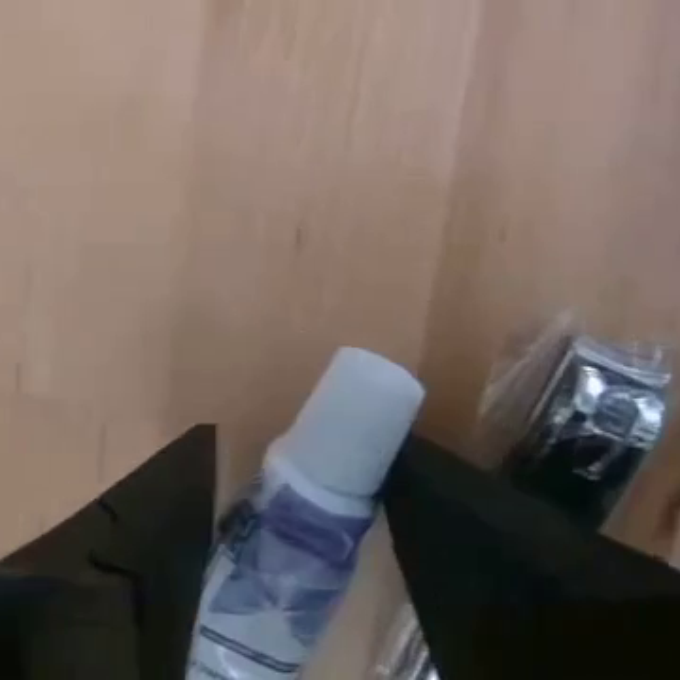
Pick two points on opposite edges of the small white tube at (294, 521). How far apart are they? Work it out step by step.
Real size ≈ 1.9 cm
Endpoints: (238, 499), (359, 547)
Apparent size = √((359 - 238)² + (547 - 499)²) = 130 px
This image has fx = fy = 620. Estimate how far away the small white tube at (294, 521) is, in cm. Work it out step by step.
Depth = focal length × real size / apparent size = 620 × 1.9 / 130 = 9.1 cm
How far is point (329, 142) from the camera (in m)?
0.099
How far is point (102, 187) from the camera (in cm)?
10.9
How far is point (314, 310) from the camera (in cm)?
10.4
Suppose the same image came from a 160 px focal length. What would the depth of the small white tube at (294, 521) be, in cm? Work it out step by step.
Depth = focal length × real size / apparent size = 160 × 1.9 / 130 = 2.3 cm
